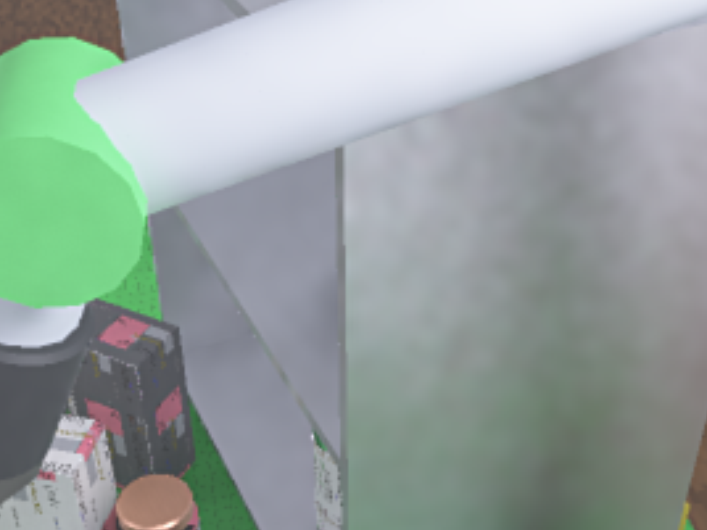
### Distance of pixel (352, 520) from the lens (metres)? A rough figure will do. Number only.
0.72

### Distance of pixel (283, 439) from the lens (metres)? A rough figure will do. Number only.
1.07

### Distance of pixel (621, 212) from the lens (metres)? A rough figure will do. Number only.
0.67

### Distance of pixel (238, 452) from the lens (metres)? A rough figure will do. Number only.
1.05

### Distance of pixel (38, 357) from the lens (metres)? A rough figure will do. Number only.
0.46

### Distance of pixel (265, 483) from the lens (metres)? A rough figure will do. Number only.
1.02

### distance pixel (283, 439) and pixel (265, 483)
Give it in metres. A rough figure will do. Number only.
0.06

